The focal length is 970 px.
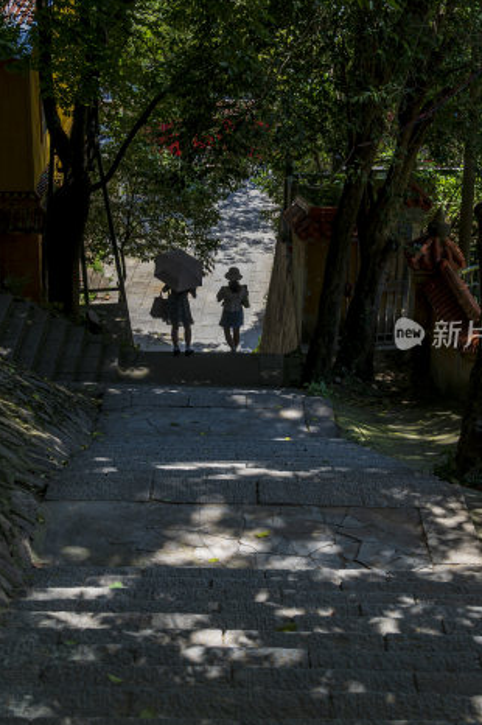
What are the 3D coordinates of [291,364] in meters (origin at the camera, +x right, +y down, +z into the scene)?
(0.87, 0.04, 16.70)

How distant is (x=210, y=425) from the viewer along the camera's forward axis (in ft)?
37.9

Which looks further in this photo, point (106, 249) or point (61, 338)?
point (106, 249)

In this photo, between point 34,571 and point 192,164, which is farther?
point 192,164

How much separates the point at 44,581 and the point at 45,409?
4.77 meters

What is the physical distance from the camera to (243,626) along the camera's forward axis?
4.90 meters

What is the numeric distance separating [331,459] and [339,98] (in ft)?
18.8

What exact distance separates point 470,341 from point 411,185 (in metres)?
3.80

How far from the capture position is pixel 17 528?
643 centimetres

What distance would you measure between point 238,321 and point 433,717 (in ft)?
48.3

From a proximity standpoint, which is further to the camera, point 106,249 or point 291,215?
point 106,249

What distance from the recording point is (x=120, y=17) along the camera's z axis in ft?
51.0

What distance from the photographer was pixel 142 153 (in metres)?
21.6

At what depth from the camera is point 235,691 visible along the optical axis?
3813mm

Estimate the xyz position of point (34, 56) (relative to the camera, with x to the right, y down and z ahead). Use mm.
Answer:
(-3305, -4903, 15342)

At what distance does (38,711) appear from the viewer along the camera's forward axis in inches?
142

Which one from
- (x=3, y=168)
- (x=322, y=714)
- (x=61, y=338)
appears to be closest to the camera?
(x=322, y=714)

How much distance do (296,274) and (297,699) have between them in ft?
50.2

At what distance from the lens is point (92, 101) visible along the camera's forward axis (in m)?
16.3

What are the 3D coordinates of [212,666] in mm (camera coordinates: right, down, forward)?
(-122, 1280, 4122)

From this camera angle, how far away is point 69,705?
368 cm

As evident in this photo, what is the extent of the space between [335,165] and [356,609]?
33.7ft

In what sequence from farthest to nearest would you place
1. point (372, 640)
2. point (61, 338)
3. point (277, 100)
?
point (61, 338), point (277, 100), point (372, 640)
